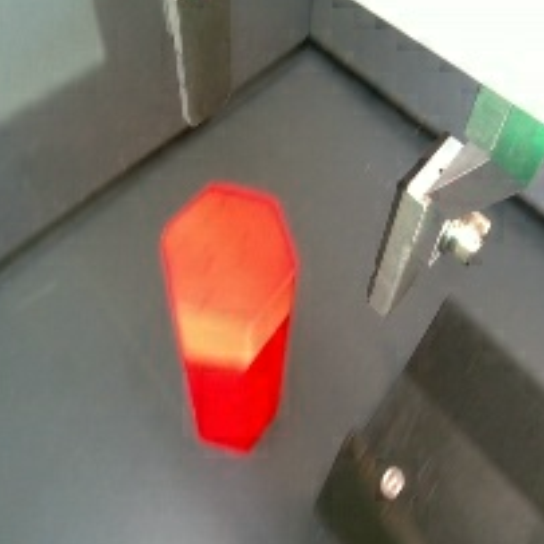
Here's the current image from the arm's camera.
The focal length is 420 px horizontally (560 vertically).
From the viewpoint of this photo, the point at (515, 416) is 21.4 cm away.
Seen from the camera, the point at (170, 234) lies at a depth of 15.6 cm.
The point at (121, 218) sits 28.7 cm from the camera.
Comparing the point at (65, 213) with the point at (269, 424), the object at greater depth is the point at (65, 213).
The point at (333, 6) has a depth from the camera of 36.5 cm.
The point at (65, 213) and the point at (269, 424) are 17.2 cm apart.
